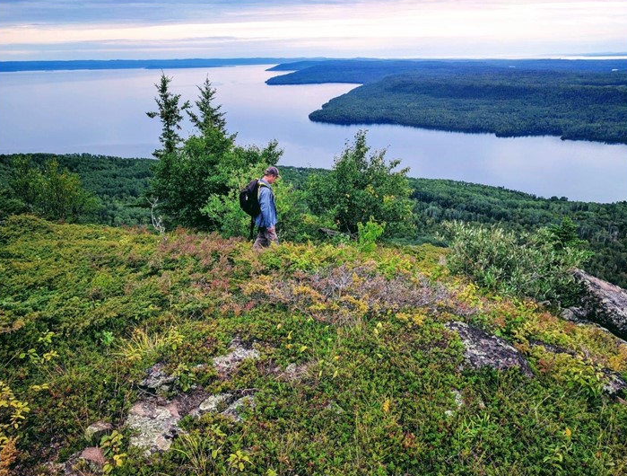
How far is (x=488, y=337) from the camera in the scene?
21.1 feet

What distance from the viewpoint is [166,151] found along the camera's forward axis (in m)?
40.2

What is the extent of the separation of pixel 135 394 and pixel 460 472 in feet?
13.3

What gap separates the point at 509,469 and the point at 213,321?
471 cm

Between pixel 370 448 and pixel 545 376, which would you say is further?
pixel 545 376

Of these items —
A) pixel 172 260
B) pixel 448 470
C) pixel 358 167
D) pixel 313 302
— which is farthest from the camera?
pixel 358 167

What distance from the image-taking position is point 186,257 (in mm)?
9414

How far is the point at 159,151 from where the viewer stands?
123ft

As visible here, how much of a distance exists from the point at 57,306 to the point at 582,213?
9298 centimetres

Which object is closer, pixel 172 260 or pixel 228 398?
pixel 228 398

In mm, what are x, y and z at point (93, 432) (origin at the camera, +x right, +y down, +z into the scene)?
(-2548, 2250, 4556)

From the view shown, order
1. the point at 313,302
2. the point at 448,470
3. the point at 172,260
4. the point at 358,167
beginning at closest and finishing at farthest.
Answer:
the point at 448,470
the point at 313,302
the point at 172,260
the point at 358,167

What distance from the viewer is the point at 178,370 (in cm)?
548

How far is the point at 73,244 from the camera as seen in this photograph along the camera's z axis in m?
10.3

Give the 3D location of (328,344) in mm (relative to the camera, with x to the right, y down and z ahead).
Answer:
(239, 1675, 6208)

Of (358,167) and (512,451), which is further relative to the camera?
(358,167)

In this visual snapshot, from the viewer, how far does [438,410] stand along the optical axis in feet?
16.4

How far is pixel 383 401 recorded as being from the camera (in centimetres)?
517

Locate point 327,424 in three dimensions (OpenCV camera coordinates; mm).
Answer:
(177, 2303, 4872)

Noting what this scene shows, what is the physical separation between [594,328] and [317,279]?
6.19 m

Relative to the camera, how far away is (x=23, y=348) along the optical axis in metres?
5.98

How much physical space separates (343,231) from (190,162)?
10.3 metres

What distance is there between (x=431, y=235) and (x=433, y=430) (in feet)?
220
